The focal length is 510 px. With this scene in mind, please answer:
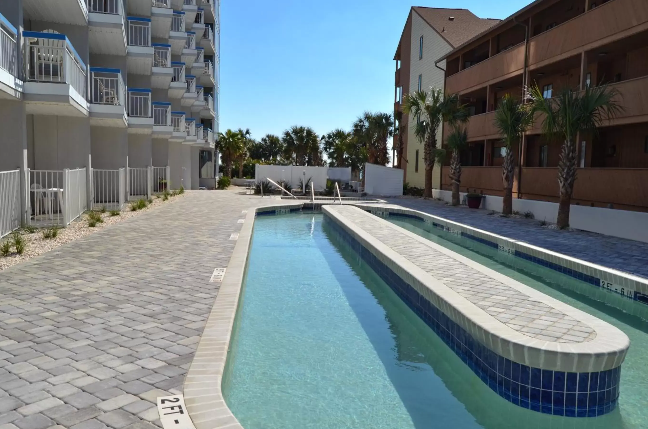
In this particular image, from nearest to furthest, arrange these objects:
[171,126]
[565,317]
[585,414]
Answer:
[585,414], [565,317], [171,126]

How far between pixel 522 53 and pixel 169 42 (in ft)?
72.4

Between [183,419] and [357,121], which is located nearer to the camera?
[183,419]

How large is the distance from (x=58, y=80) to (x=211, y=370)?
1248cm

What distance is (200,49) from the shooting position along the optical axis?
41934mm

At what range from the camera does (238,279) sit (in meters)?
7.79

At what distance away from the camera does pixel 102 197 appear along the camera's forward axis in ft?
71.8

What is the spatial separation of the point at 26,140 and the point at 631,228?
665 inches

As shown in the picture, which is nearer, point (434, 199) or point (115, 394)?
point (115, 394)

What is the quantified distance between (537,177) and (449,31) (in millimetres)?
16522

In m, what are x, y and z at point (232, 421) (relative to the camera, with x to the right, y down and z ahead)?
(-0.66, 1.51, 3.67)

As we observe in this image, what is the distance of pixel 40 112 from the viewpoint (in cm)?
1552

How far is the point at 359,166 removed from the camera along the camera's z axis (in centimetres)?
5728

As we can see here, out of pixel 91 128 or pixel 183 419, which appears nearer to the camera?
pixel 183 419

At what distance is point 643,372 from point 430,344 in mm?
2330

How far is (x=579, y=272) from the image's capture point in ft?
32.0

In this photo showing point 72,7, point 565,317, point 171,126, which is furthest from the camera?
point 171,126

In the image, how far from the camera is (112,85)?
19.6 meters

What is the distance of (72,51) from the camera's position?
14.5m

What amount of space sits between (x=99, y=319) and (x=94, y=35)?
55.1 feet

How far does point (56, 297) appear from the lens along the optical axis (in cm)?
673

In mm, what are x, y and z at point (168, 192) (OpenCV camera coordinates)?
(-8215, -1143, 26680)

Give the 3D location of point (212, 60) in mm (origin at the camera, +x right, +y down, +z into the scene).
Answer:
(-10391, -14344, 47536)
